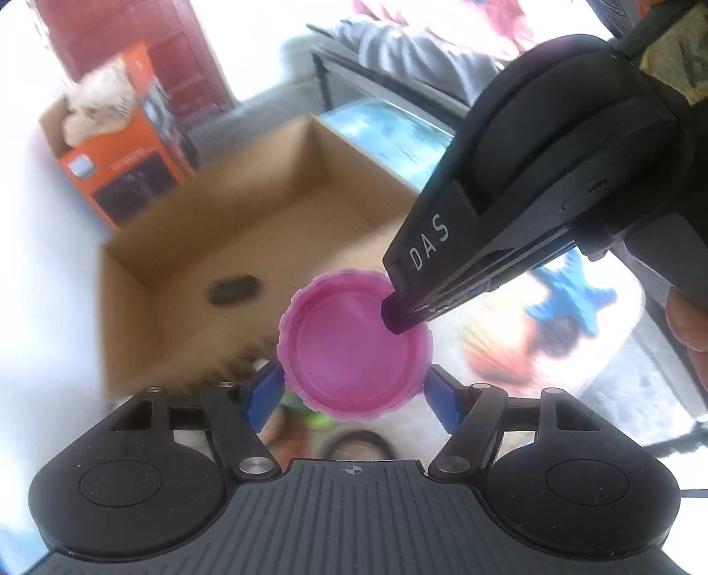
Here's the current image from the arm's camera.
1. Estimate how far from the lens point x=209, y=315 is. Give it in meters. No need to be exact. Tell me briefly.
The range from the camera to point x=209, y=315 is 0.35m.
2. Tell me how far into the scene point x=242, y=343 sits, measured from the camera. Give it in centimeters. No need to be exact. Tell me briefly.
Seen from the camera, point x=242, y=343 lies at a depth of 25cm.
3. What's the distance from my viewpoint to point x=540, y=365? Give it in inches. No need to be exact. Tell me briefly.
Relative to the camera, point x=540, y=365 sits at a depth of 10in.
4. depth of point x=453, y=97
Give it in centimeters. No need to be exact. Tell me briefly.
In this image, the depth of point x=453, y=97 is roughly 55cm.
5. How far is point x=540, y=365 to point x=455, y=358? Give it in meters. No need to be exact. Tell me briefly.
The straight-line distance between point x=540, y=365 and point x=455, y=358 is 0.08m.
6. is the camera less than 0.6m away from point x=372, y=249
yes
